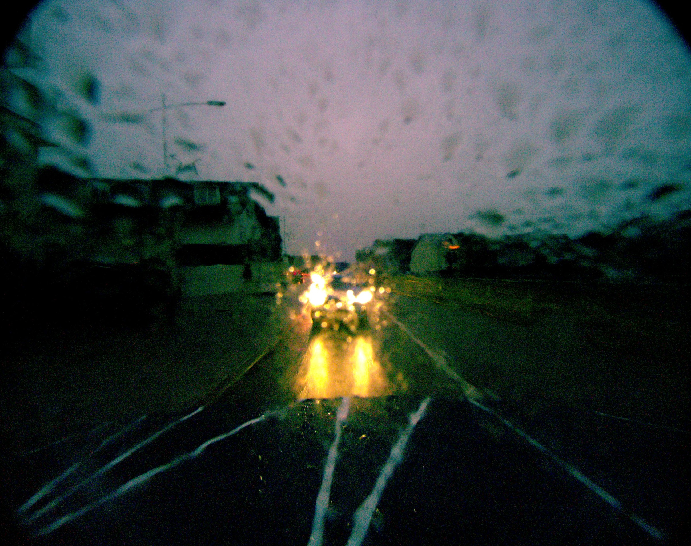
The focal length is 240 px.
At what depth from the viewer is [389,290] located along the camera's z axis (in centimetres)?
2058

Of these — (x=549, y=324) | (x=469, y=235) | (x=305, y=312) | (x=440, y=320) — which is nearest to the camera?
(x=549, y=324)

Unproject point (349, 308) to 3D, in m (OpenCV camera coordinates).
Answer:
(0.09, 0.99, 7.35)

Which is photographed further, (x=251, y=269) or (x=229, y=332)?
(x=251, y=269)

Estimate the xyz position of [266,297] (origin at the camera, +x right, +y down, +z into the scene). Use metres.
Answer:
(-5.53, 1.47, 16.75)

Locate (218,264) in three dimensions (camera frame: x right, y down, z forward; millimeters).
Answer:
(-9010, -801, 17077)

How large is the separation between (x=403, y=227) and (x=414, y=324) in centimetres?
6470

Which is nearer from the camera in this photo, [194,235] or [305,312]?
[305,312]

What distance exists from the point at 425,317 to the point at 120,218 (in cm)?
2396

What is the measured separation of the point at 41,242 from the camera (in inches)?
369

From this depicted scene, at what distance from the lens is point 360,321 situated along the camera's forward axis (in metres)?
7.87

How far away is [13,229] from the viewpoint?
8.34 metres

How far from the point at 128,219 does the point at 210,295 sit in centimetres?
995

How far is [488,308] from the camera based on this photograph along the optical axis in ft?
30.9

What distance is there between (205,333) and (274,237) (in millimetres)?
33723

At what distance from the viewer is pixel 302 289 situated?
85.1ft

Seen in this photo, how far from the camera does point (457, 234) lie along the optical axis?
52.8m

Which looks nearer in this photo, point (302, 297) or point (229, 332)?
point (229, 332)

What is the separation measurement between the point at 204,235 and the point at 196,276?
4.52 m

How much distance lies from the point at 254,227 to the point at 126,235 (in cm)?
1057

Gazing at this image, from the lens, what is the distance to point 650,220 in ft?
43.1

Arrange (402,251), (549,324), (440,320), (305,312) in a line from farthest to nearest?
(402,251)
(305,312)
(440,320)
(549,324)

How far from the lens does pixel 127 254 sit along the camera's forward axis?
19.3 metres
